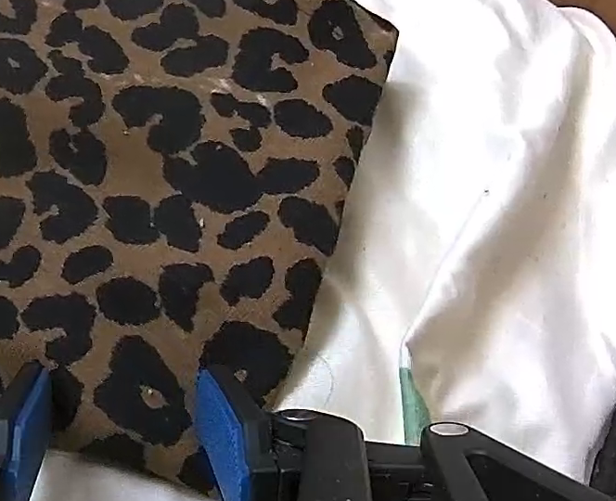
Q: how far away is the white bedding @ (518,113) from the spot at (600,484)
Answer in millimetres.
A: 132 mm.
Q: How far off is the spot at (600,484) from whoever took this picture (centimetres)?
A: 18 cm.
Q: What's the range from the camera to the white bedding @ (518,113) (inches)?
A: 10 in.
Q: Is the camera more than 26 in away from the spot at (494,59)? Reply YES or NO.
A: NO.
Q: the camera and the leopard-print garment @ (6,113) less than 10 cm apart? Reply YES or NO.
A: NO.
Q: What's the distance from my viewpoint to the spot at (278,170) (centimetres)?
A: 20 cm.
